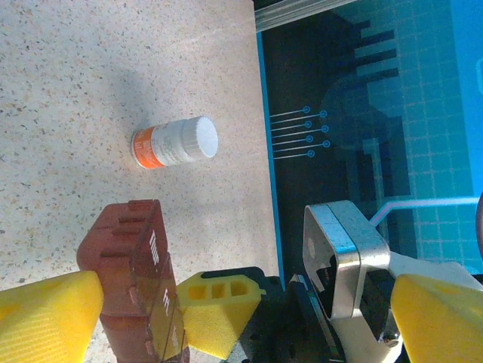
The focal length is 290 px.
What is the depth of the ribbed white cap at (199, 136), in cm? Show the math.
Physical size ≈ 3.9 cm
Edge pixels: (196, 117), (203, 158)
Size in pixels = sqrt((203 - 196)^2 + (158 - 117)^2) = 42 px
Distance = focal length * physical size / size in pixels = 290 * 3.9 / 42 = 26.9 cm
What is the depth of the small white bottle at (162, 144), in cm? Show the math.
Physical size ≈ 8.9 cm
Edge pixels: (131, 150), (216, 135)
Size in pixels = sqrt((216 - 131)^2 + (150 - 135)^2) = 86 px
Distance = focal length * physical size / size in pixels = 290 * 8.9 / 86 = 30.0 cm
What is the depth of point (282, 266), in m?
0.74
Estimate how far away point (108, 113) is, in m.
0.28
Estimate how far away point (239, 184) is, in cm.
53.8
